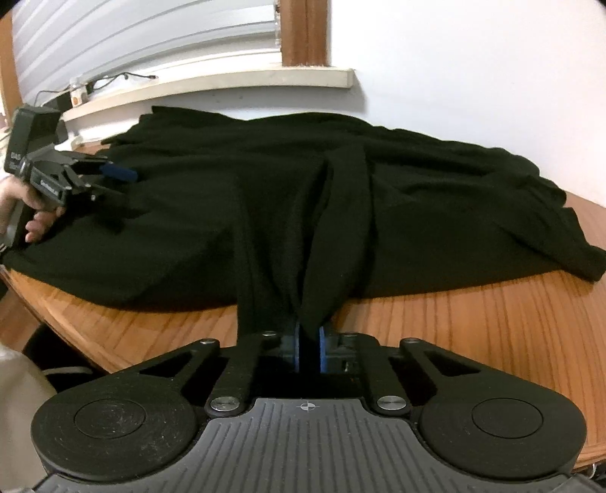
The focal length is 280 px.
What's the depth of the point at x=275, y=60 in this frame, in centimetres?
41.6 centimetres
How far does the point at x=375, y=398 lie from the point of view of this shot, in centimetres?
5.9 centimetres
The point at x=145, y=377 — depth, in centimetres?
6.3 centimetres
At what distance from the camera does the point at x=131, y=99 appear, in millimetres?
432 millimetres
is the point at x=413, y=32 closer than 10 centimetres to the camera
nope
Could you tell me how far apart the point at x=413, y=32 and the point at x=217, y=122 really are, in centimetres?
35.3 centimetres
